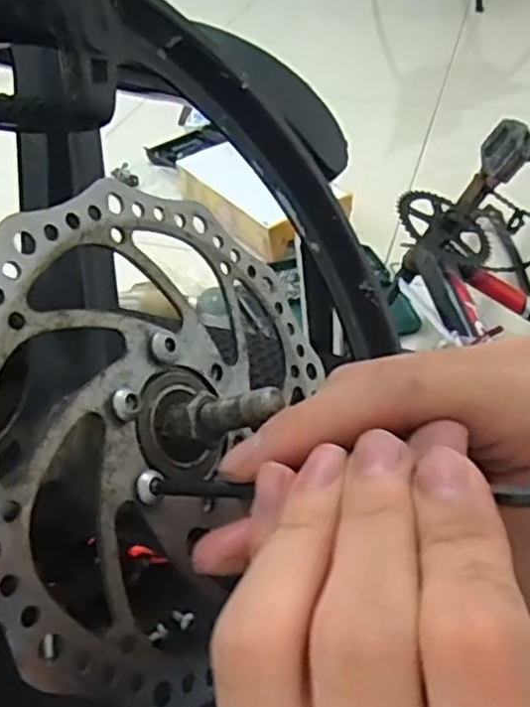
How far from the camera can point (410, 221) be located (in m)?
1.04

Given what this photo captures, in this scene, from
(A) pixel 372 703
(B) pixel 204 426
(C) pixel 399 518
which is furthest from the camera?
(B) pixel 204 426

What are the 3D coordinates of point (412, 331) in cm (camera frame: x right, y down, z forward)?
(24.0, -3.8, 115.9)

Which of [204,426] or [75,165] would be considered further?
[75,165]

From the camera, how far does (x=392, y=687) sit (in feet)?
0.37

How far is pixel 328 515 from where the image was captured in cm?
14.8

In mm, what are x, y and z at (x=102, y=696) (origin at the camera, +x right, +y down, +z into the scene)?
(-40, 83, 174)

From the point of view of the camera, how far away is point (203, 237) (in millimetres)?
241

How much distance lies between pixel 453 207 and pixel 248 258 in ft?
2.90

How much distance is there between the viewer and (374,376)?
17.0 centimetres

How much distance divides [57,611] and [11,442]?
0.07 metres

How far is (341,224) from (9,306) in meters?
0.24

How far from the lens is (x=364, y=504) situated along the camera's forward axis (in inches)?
5.64

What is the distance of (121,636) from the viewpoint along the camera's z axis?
0.596 feet

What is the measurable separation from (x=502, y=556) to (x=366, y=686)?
0.03 meters

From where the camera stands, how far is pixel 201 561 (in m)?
0.17

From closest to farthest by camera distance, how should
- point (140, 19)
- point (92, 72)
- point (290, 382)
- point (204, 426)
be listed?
1. point (204, 426)
2. point (92, 72)
3. point (290, 382)
4. point (140, 19)

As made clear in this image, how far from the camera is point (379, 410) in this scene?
168 millimetres

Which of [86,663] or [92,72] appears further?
[92,72]

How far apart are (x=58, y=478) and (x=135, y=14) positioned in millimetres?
212

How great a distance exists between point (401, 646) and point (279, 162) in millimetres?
294

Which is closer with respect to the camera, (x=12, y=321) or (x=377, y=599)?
(x=377, y=599)

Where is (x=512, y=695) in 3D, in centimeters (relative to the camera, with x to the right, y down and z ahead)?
(3.6, 5.0, 10.9)
